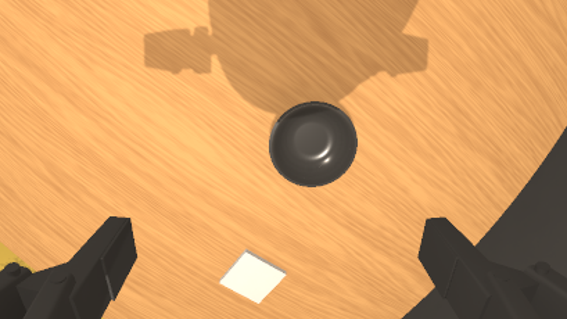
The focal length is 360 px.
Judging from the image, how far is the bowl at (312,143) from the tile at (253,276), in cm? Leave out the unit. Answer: 19.6
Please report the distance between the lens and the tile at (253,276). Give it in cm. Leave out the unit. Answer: 46.1
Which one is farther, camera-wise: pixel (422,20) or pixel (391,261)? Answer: pixel (391,261)
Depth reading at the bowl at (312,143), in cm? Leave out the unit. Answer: 40.7
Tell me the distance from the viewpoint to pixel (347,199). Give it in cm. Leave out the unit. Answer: 43.8
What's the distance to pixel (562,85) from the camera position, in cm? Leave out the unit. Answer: 40.4
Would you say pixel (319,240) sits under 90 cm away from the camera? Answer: Yes
